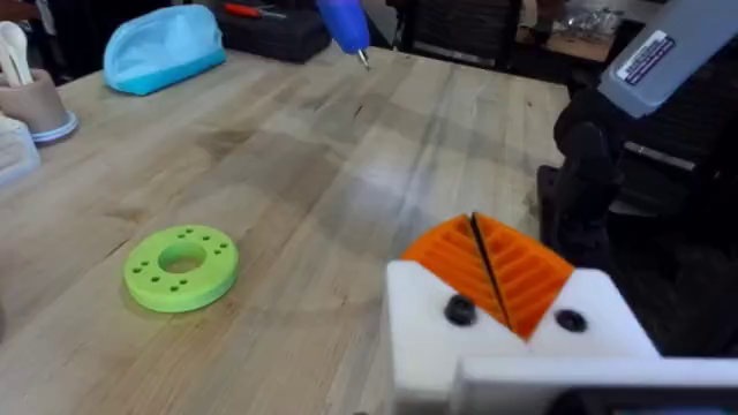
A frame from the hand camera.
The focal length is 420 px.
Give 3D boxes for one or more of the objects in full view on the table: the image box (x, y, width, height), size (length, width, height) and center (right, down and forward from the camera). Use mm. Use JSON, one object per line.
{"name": "green plastic ring", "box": [125, 225, 114, 87], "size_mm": [84, 84, 20], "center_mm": [-155, 53, 351]}

